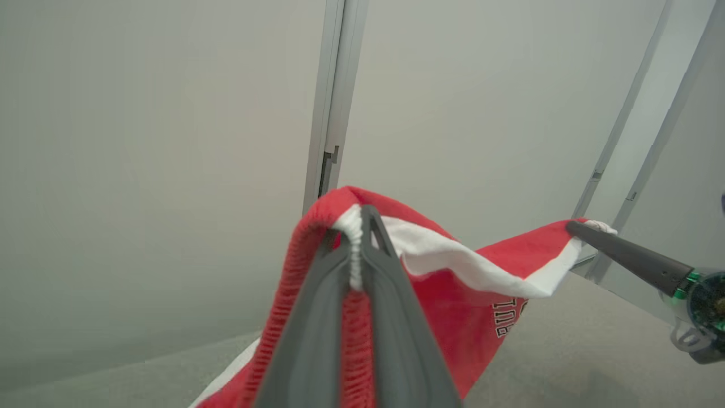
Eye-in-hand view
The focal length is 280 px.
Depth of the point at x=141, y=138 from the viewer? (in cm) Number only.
37.0
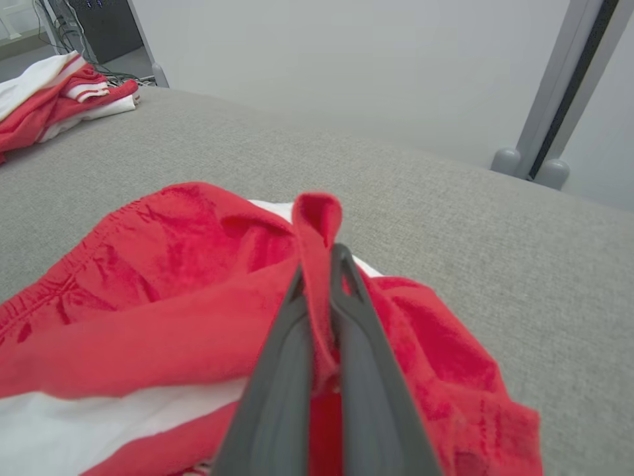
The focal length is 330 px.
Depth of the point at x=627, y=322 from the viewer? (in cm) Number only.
16.3
